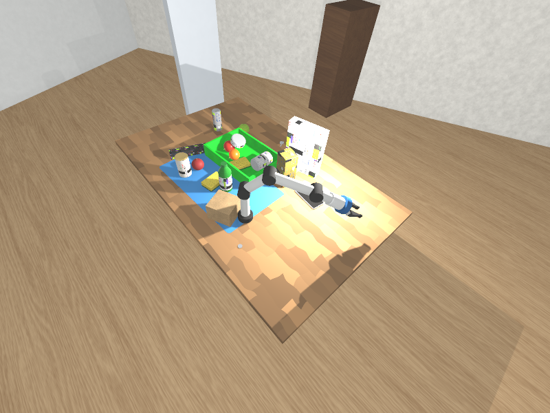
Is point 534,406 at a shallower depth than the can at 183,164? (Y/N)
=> N
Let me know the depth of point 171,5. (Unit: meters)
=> 1.95 m
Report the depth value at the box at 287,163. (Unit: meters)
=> 1.28 m
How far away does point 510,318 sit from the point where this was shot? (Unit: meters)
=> 1.88 m
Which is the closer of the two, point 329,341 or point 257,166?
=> point 257,166
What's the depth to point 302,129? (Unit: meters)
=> 1.30 m
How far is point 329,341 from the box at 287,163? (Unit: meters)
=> 1.20 m
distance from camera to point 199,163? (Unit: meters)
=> 1.41 m
